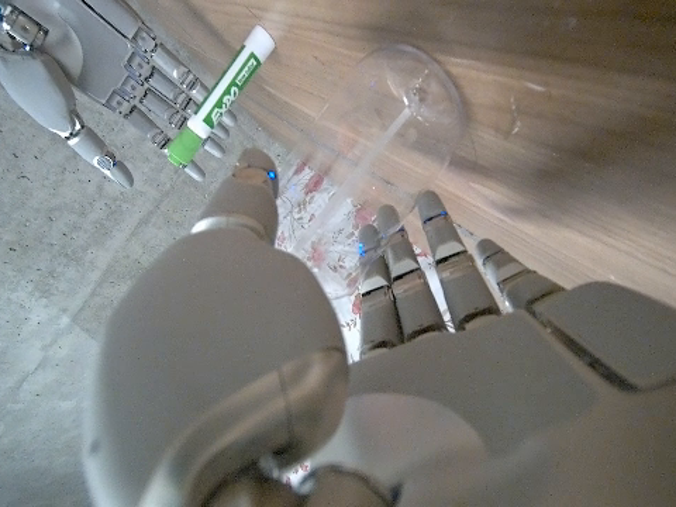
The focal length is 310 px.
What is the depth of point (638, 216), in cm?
12.0
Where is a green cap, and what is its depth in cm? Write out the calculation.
Pixel: (185, 147)
Edges: (172, 162), (195, 134)
Size in the image = sqrt((195 - 172)^2 + (162 - 134)^2) = 36 px
True size ≈ 2.7 cm
Depth = focal length * true size / size in the image = 310 * 2.7 / 36 = 23.2 cm
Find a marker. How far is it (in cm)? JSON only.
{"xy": [259, 44], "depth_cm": 24.3}
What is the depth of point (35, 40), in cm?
25.8
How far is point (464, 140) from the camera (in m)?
0.17
